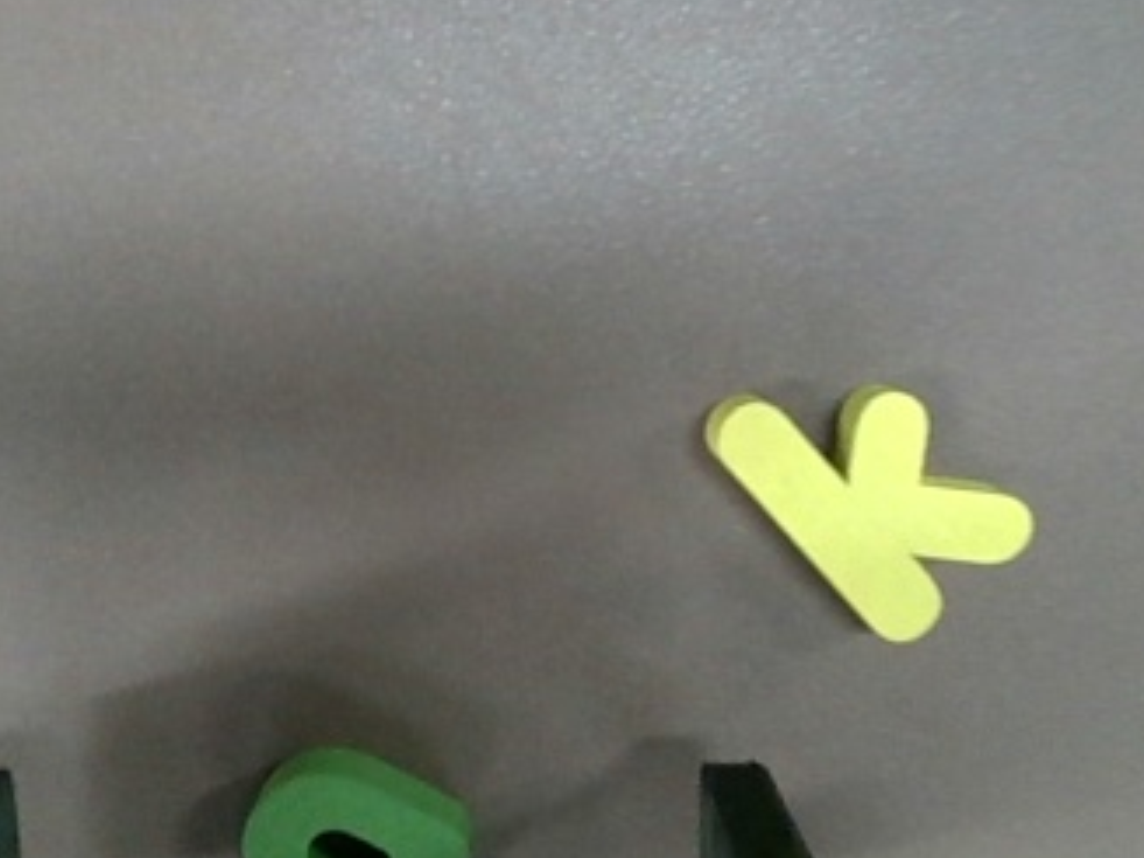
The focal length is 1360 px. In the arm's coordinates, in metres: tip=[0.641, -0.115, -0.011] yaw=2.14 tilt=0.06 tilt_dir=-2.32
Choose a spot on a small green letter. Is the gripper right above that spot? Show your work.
Small green letter: pixel (358, 852)
Where the gripper would land: (358, 807)
Offset right in the image ≈ 0.001 m
Offset up in the image ≈ -0.003 m
Image right, in the arm's axes = (cos(yaw), sin(yaw)) = (cos(2.14), sin(2.14)) = (-0.539, 0.842)
Image up, in the arm's axes = (-sin(yaw), cos(yaw)) = (-0.842, -0.539)
Move = offset right * image right + offset up * image up = 0.001 * (-0.539, 0.842) + (-0.003) * (-0.842, -0.539) = (0.002, 0.002) m
Goal = tip + move = (0.641, -0.115) + (0.002, 0.002) = (0.643, -0.113) m
Length of the move = sqrt(0.002^2 + 0.002^2) = 0.003 m
Lined up (within 0.02 m)? 0.003 < 0.02, so yes
